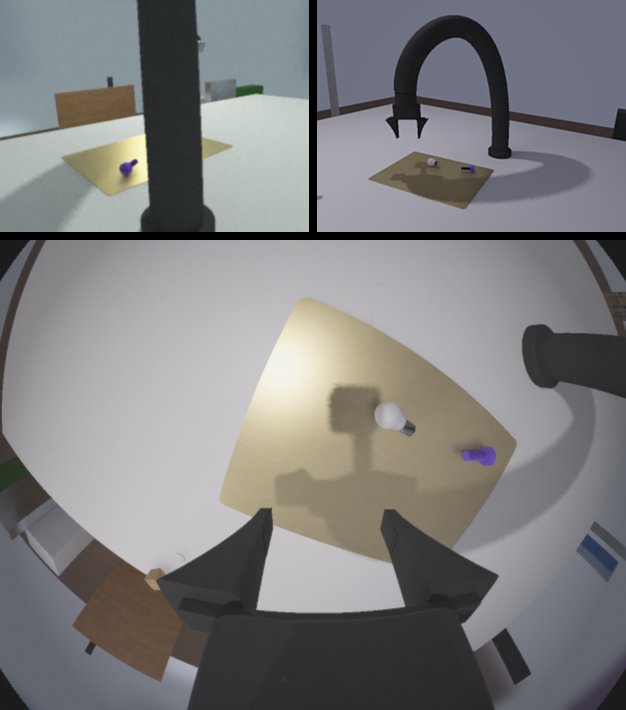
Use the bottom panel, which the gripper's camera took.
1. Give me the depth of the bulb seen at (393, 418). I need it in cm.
I'd say 18.6 cm.
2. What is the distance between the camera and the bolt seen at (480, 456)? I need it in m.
0.210 m.
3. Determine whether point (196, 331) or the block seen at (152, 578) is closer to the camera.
Point (196, 331).
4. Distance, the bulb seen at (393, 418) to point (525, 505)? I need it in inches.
They're about 12.3 in apart.
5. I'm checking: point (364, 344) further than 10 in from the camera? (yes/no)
No
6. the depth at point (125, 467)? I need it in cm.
It's roughly 22.4 cm from the lens.
